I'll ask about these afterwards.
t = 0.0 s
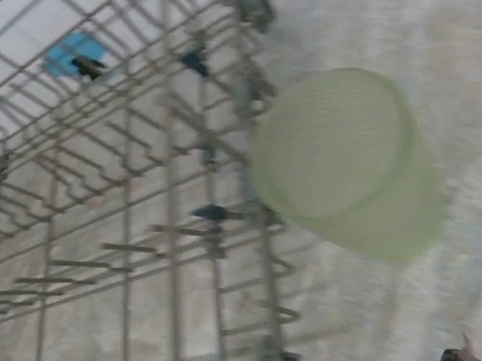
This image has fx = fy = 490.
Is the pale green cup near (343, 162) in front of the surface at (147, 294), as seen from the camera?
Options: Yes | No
Yes
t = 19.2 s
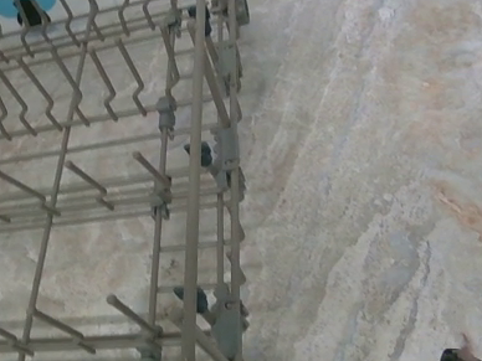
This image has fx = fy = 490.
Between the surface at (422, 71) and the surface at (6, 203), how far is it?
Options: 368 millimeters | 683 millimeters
368 millimeters
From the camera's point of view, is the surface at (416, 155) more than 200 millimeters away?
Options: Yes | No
Yes
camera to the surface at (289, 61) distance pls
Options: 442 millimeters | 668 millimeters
442 millimeters
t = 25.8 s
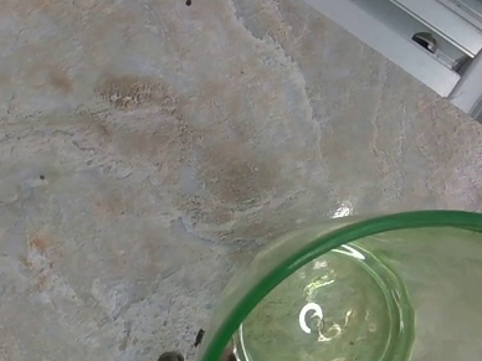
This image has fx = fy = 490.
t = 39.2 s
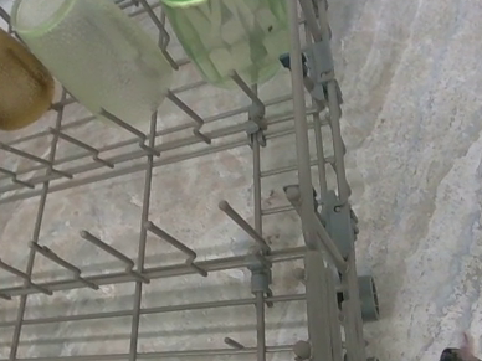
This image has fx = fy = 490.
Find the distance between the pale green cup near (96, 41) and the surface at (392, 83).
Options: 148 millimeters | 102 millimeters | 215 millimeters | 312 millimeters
215 millimeters
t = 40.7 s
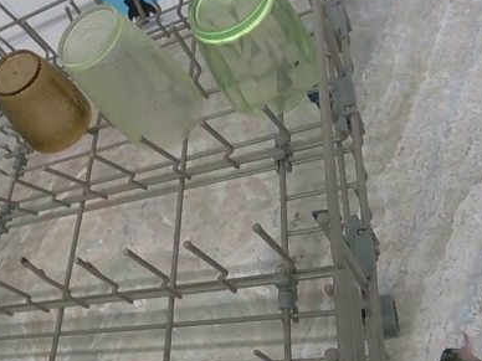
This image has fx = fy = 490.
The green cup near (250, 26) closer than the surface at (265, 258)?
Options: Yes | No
Yes
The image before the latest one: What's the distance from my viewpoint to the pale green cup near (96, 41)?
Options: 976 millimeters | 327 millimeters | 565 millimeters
327 millimeters
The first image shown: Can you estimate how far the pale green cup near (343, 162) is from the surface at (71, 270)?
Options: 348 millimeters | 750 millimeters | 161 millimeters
348 millimeters
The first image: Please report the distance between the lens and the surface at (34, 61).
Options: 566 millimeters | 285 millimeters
566 millimeters
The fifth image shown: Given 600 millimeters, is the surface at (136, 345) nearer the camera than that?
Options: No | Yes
Yes
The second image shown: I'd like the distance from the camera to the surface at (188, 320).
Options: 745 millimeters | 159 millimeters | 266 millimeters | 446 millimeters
159 millimeters
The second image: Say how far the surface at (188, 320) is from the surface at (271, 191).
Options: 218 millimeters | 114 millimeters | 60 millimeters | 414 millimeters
218 millimeters
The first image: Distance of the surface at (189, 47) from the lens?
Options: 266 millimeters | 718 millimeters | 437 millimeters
437 millimeters
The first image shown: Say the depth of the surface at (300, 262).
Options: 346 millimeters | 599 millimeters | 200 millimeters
346 millimeters
